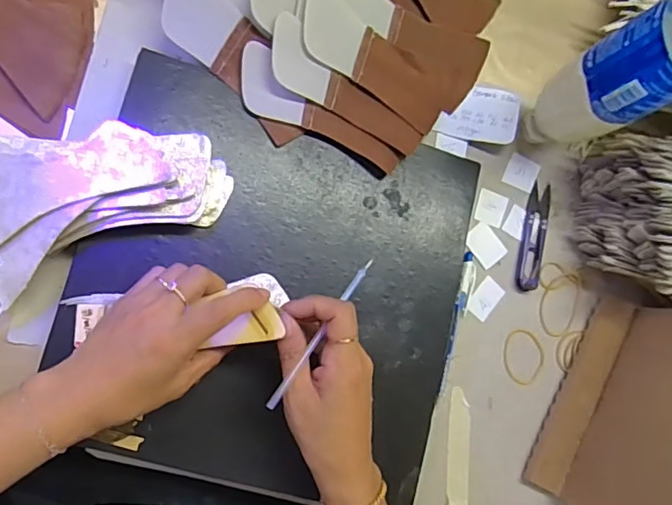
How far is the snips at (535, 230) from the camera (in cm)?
47.2
